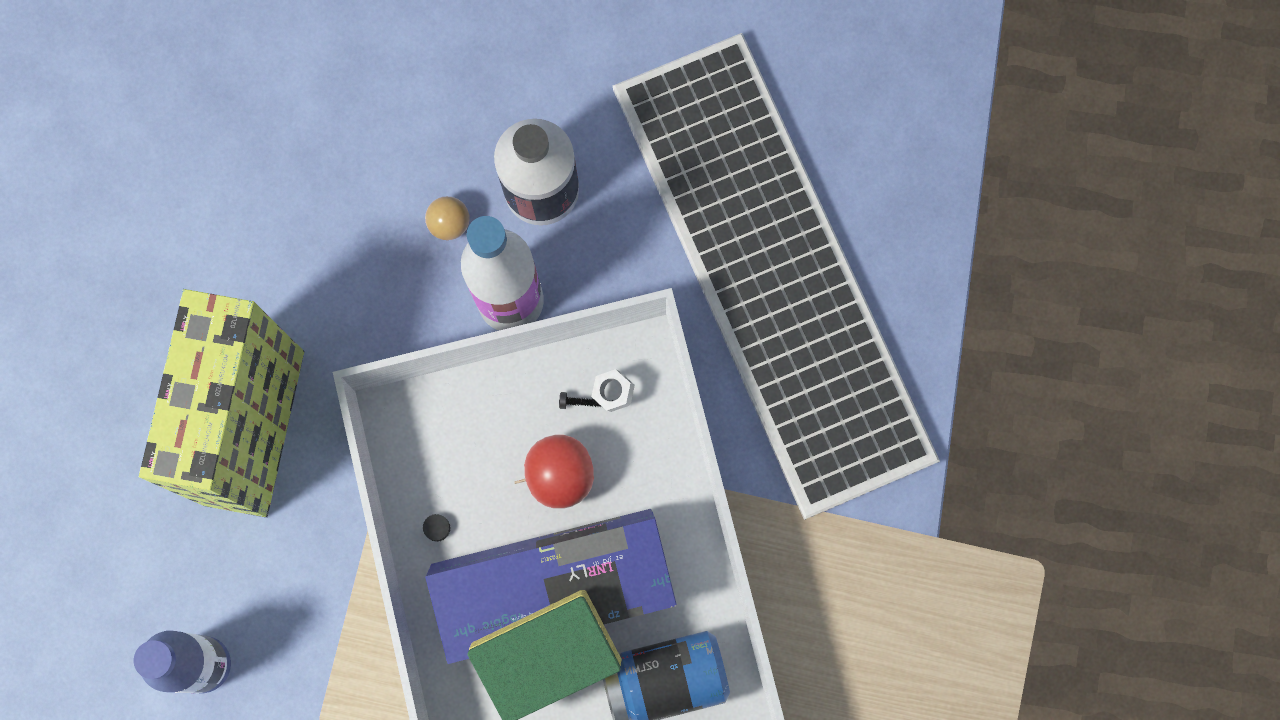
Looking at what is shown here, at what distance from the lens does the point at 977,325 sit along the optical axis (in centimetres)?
254.8

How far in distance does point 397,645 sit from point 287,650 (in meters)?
0.131

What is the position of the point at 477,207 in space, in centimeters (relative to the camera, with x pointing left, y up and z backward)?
(14.9, 14.0, -165.4)

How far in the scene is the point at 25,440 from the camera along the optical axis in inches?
63.73

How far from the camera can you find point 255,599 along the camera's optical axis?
158.9 centimetres

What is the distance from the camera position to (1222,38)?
8.608 ft

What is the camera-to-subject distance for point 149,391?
1.626 m

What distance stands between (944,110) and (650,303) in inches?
13.41

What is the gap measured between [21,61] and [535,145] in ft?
1.732

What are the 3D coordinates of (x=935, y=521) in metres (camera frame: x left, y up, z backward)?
(-0.261, -0.142, -1.594)

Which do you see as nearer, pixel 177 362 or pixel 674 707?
pixel 177 362

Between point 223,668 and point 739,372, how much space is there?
0.517 metres

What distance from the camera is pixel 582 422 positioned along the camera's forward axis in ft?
5.286

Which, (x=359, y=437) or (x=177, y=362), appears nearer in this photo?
(x=177, y=362)

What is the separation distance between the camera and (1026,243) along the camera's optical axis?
2.569m

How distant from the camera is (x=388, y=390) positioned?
1619mm
